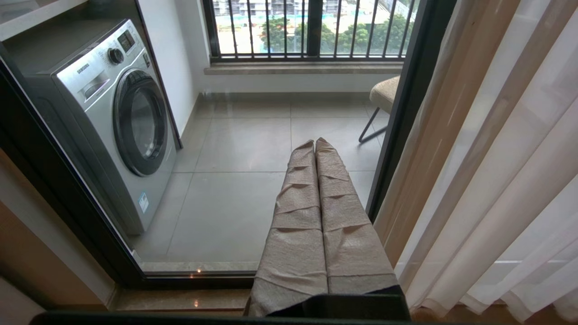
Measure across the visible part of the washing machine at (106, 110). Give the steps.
True size ≈ 88.3 cm
Opposite edges: (64, 23), (155, 211)
Apparent size = √((155 - 64)² + (211 - 23)²) = 209 px
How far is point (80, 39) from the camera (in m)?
1.046
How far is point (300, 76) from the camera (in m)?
2.173
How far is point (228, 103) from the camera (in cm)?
220.6
